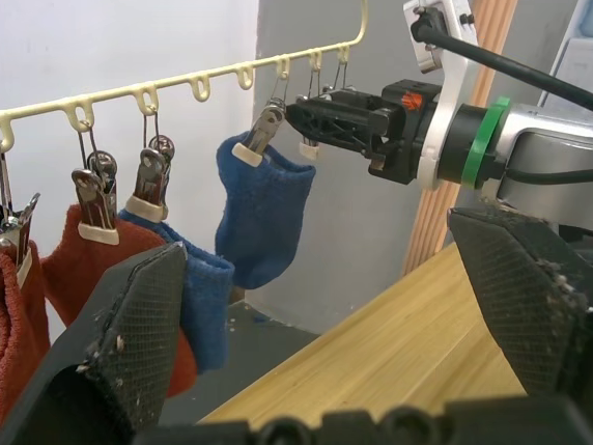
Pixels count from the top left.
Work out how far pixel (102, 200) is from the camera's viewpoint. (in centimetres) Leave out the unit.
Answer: 18
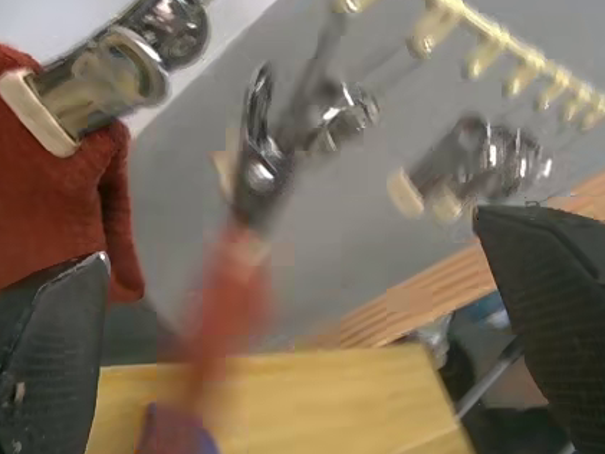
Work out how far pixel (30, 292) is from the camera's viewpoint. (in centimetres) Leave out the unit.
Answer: 8
